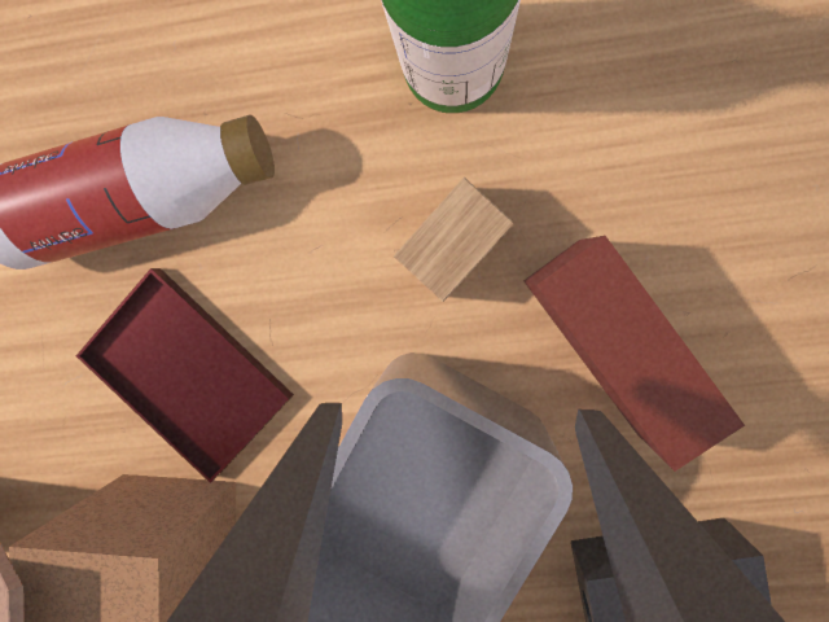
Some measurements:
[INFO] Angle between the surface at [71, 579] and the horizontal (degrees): 0
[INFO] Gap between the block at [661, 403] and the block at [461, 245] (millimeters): 24
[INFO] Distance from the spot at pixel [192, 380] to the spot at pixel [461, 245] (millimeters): 166
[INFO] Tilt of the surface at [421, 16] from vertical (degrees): 23
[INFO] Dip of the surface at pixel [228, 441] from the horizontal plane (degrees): 0
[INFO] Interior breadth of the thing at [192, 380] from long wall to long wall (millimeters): 61
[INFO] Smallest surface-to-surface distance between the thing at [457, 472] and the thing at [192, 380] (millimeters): 37
